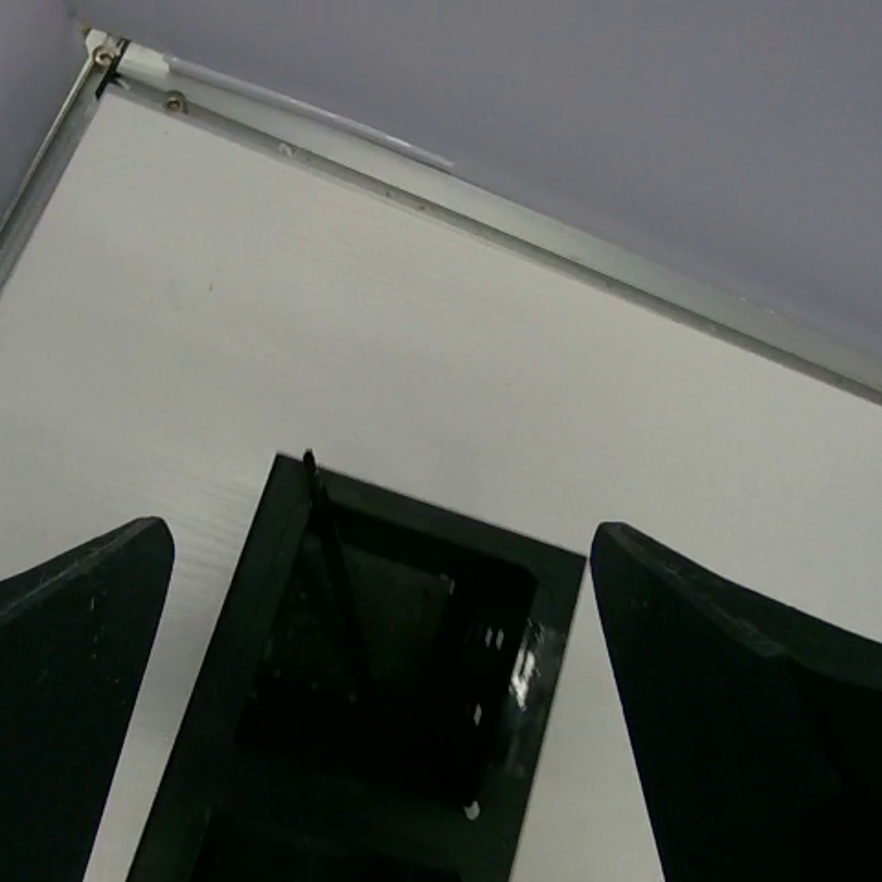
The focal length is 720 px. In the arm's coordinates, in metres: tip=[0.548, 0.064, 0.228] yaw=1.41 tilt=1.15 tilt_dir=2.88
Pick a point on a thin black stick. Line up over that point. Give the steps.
Thin black stick: pixel (315, 506)
Where the gripper would land: (331, 573)
Gap right in the picture: about -0.007 m
Gap up in the picture: about 0.018 m
Picture right, in the arm's axes = (cos(yaw), sin(yaw)) = (cos(1.41), sin(1.41)) = (0.160, 0.987)
Picture up, in the arm's axes = (-sin(yaw), cos(yaw)) = (-0.987, 0.160)
Move = gap right * picture right + gap up * picture up = -0.007 * (0.160, 0.987) + 0.018 * (-0.987, 0.160) = (-0.019, -0.004) m
Target = tip + move = (0.548, 0.064) + (-0.019, -0.004) = (0.529, 0.060) m
Length of the move = sqrt((-0.019)^2 + (-0.004)^2) = 0.019 m
Lined up before the move (within 0.02 m)? 0.019 < 0.02, so yes
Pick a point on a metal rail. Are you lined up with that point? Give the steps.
Metal rail: pixel (563, 228)
Where the gripper would land: (331, 573)
Gap right in the picture: about 0.141 m
Gap up in the picture: about 0.211 m
Picture right, in the arm's axes = (cos(yaw), sin(yaw)) = (cos(1.41), sin(1.41)) = (0.160, 0.987)
Picture up, in the arm's axes = (-sin(yaw), cos(yaw)) = (-0.987, 0.160)
Move = gap right * picture right + gap up * picture up = 0.141 * (0.160, 0.987) + 0.211 * (-0.987, 0.160) = (-0.186, 0.173) m
Target = tip + move = (0.548, 0.064) + (-0.186, 0.173) = (0.362, 0.237) m
Length of the move = sqrt((-0.186)^2 + 0.173^2) = 0.254 m
Lined up (within 0.02 m)? 0.254 >= 0.02, so no
